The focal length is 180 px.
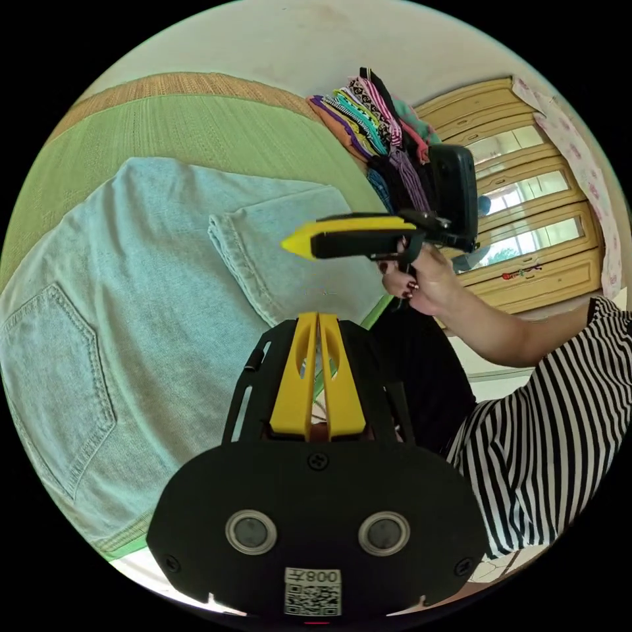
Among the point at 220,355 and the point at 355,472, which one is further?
the point at 220,355

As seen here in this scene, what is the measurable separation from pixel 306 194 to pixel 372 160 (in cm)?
56.0

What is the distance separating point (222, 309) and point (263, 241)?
11.2cm

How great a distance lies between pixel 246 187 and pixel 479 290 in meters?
1.866

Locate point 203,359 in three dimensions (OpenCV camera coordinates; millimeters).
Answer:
(-119, 37, 167)

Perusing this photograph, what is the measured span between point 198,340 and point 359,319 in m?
0.257

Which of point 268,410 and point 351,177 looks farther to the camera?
point 351,177

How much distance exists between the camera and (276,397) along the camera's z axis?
7.3cm

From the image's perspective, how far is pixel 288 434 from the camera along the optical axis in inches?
2.44

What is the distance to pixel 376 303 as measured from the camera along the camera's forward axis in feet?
1.250

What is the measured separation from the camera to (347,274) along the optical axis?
0.333 m

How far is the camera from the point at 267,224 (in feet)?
0.804

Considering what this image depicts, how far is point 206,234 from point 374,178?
0.725m

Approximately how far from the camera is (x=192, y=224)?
17.9 centimetres

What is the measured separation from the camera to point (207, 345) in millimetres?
173

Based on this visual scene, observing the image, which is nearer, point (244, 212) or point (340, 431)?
point (340, 431)

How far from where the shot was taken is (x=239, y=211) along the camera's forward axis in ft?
0.718

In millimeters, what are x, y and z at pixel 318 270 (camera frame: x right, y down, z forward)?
(-1, -85, 288)

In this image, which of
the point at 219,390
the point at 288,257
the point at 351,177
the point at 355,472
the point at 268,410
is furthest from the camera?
the point at 351,177

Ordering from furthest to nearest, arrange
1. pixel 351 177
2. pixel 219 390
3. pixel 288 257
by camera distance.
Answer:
pixel 351 177
pixel 288 257
pixel 219 390

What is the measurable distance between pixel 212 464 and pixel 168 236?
0.766 ft

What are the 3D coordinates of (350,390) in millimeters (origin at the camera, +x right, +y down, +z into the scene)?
(13, 29, 75)

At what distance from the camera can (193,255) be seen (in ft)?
0.581
